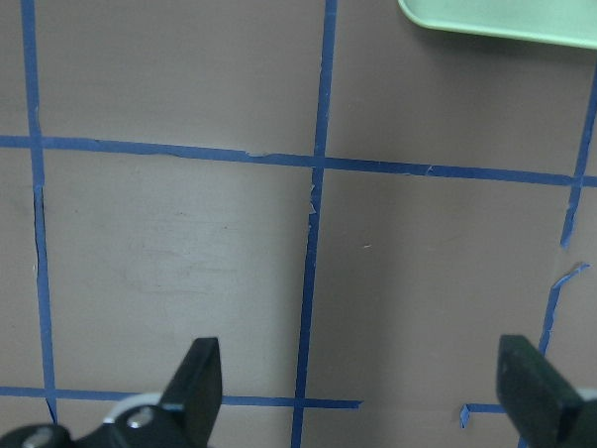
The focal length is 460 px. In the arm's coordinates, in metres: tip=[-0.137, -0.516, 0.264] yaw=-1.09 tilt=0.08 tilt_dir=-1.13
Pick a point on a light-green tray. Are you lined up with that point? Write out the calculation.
Light-green tray: pixel (584, 24)
Where the gripper would land: (320, 218)
Gap right in the picture ≈ 0.228 m
Gap up in the picture ≈ 0.162 m
Picture right, in the arm's axes = (cos(yaw), sin(yaw)) = (cos(-1.09), sin(-1.09)) = (0.462, -0.887)
Picture up, in the arm's axes = (-sin(yaw), cos(yaw)) = (0.887, 0.462)
Move = gap right × picture right + gap up × picture up = 0.228 × (0.462, -0.887) + 0.162 × (0.887, 0.462) = (0.249, -0.127) m
Goal = tip + move = (-0.137, -0.516) + (0.249, -0.127) = (0.112, -0.643) m
Distance to move = √(0.249² + (-0.127)²) = 0.280 m
Lined up (within 0.02 m)? 0.280 ≥ 0.02, so no
